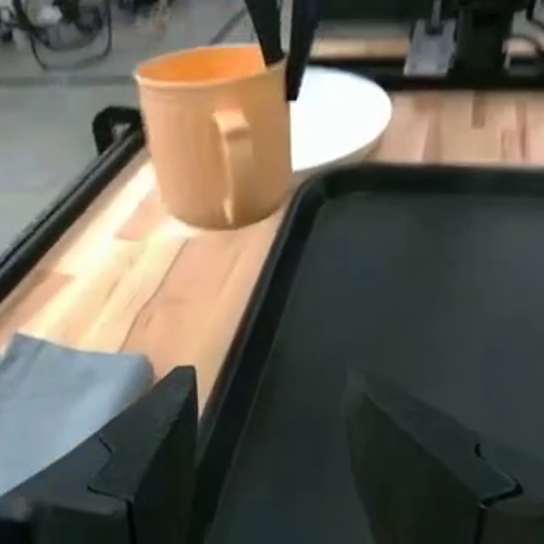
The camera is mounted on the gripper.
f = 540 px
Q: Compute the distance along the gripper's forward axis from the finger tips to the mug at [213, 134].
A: The mug at [213, 134]: 31.5 cm.
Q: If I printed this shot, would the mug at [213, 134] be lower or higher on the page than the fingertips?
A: The mug at [213, 134] is higher in the shot.
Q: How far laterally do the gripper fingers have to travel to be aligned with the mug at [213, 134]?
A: Something like 1.8 cm left.
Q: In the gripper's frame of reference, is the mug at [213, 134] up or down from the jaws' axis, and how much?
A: Move the gripper 3.3 cm up.
